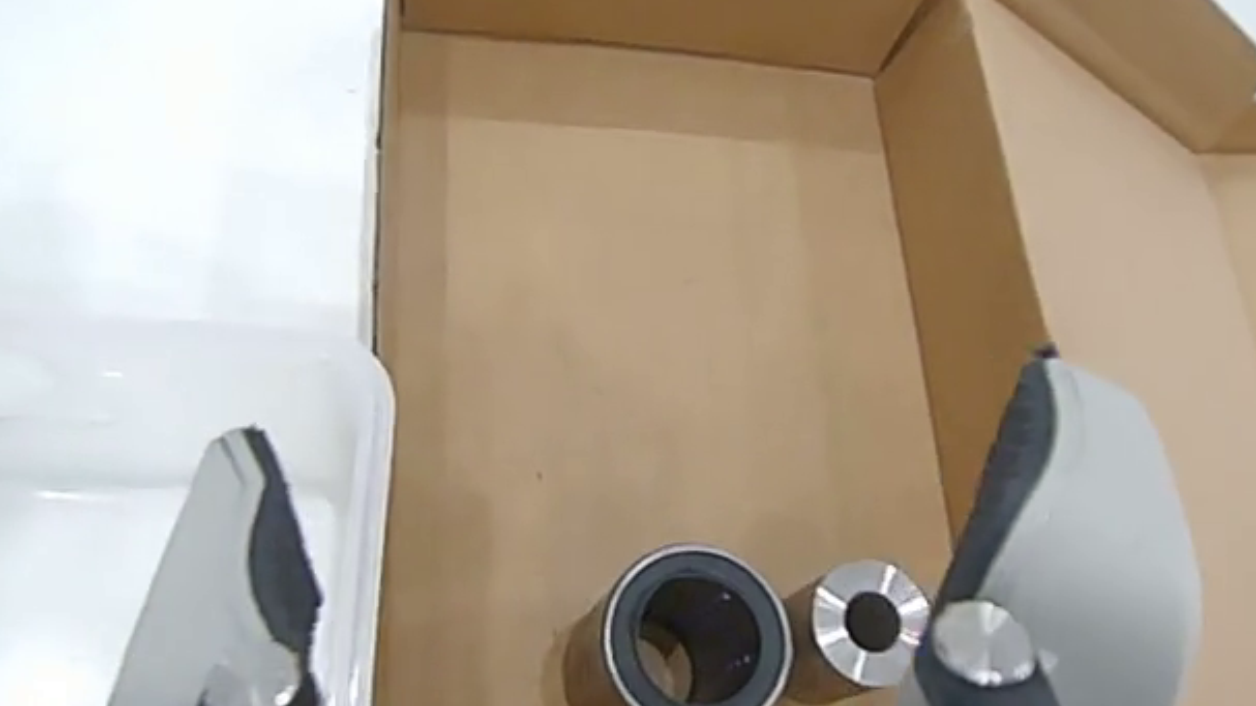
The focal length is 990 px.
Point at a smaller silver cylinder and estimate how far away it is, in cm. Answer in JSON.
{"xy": [855, 628], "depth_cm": 30.2}
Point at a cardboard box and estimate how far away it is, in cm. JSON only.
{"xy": [737, 218], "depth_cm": 39.0}
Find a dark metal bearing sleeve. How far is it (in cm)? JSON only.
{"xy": [690, 605], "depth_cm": 28.3}
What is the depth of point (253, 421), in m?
0.271
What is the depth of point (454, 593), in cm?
31.8
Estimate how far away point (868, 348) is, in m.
0.384
